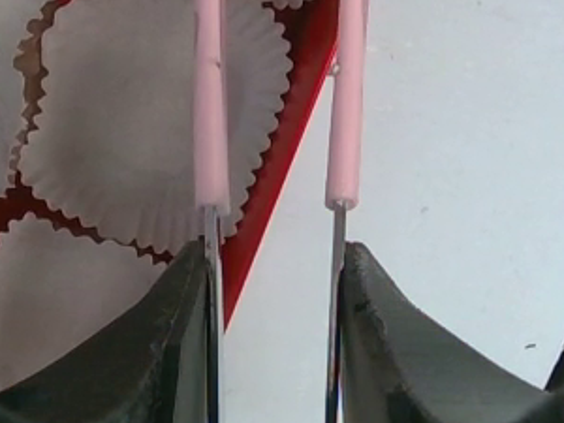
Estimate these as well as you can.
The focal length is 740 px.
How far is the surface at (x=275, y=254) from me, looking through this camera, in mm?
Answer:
roughly 260 millimeters
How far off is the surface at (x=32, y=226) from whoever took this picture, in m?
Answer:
roughly 0.220 meters
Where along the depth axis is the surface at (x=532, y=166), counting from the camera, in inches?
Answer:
roughly 10.3 inches
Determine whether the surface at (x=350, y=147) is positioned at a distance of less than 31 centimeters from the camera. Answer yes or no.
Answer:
yes
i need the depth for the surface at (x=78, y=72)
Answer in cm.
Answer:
roughly 20.7 centimeters
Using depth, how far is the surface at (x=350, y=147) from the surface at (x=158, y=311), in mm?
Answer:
roughly 49 millimeters
